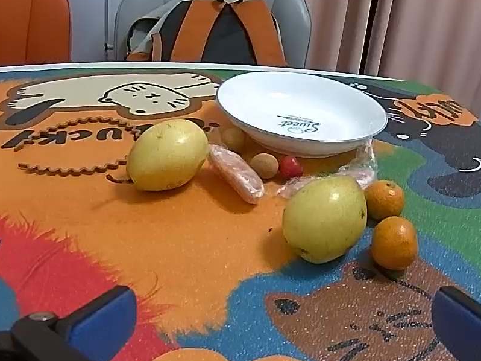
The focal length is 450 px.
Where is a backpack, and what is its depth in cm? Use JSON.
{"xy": [225, 29], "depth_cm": 95.5}
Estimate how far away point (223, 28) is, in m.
0.95
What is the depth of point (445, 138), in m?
0.61
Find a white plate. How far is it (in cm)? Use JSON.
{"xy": [296, 113], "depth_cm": 57.9}
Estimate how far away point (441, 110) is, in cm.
69.9
